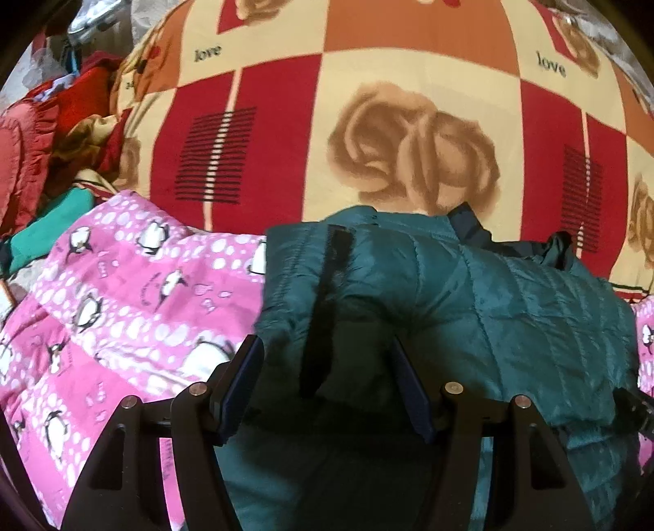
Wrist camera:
From the look of it, the point at (x=489, y=172) is 0.22 m from the camera.
The camera is separated from the point at (x=186, y=313) by 0.19 m.
Straight-line distance, the point at (x=186, y=313) to the point at (x=489, y=172): 0.34 m.
The distance separating the point at (x=281, y=189) and the point at (x=383, y=71) is roughly 0.19 m.
The real-world distance between the point at (x=520, y=225) and the point at (x=160, y=389) is approximately 0.39 m.
